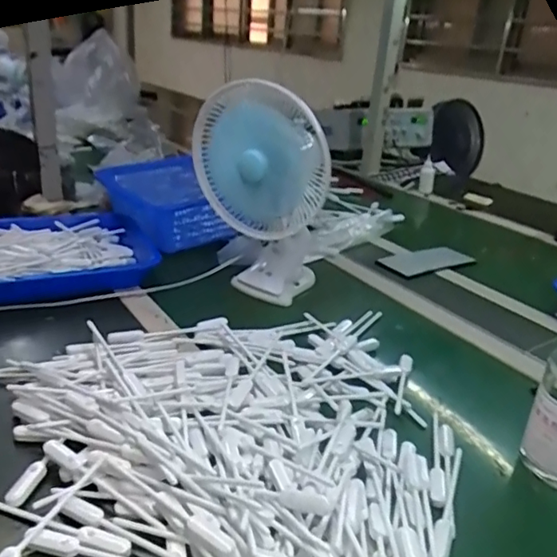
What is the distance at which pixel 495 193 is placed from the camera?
150.9 centimetres

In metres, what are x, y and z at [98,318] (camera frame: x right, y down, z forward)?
(-0.244, 0.055, 0.758)

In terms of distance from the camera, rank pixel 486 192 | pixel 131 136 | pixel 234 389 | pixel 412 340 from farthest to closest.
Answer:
pixel 486 192, pixel 131 136, pixel 412 340, pixel 234 389

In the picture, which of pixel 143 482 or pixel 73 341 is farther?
pixel 73 341

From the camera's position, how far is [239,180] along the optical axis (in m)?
0.84

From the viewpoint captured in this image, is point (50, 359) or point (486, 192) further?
point (486, 192)

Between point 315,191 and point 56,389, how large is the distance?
433 millimetres

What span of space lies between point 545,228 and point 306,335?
821 mm

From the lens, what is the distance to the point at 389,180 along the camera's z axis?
1.65m

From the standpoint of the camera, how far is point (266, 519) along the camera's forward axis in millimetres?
444

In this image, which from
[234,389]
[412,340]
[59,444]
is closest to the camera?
[59,444]

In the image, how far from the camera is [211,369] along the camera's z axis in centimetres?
64.5

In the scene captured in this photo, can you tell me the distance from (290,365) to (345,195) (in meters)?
0.85

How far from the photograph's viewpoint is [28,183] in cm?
132.8

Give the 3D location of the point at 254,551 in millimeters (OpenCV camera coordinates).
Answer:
(-17, 198, 406)

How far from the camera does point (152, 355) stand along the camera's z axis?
0.67m

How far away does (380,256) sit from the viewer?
1.09 metres

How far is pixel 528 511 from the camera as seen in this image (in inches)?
21.45

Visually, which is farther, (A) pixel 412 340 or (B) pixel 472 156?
(B) pixel 472 156

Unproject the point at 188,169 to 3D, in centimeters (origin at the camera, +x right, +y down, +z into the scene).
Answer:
(-18.7, -22.6, 116.3)

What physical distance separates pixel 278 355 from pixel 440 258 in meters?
0.49

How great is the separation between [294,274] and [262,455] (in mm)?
397

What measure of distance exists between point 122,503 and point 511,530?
0.37 meters
